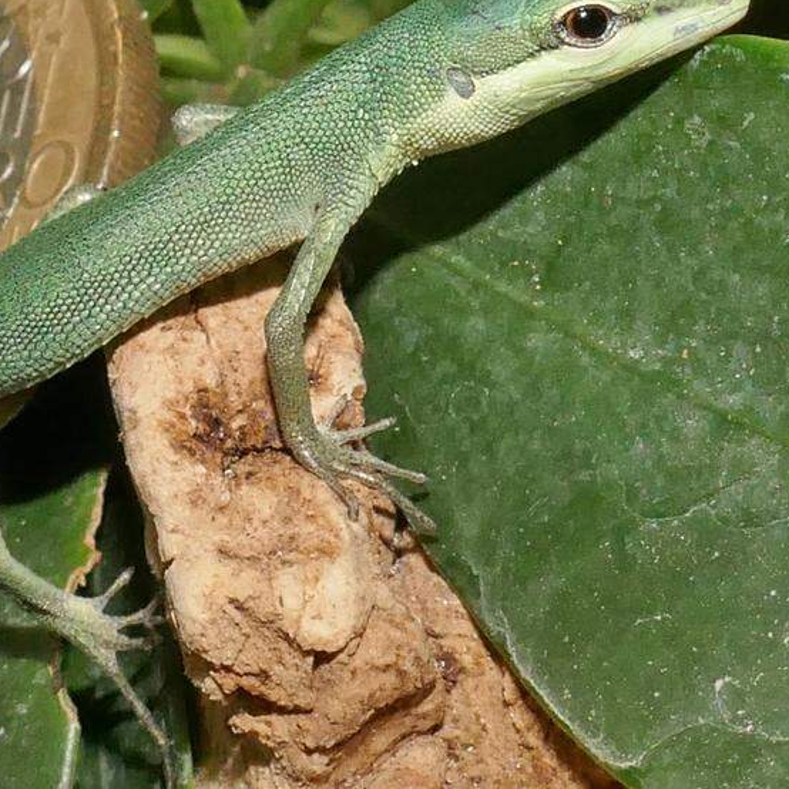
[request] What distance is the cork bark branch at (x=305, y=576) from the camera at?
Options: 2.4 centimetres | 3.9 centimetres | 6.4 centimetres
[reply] 6.4 centimetres
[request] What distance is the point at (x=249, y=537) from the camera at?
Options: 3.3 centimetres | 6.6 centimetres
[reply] 6.6 centimetres
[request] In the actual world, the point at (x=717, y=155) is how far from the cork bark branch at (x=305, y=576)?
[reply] 1.7 centimetres.
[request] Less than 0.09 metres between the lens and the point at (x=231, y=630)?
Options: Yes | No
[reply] Yes
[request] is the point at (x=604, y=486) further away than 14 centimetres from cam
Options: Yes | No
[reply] No
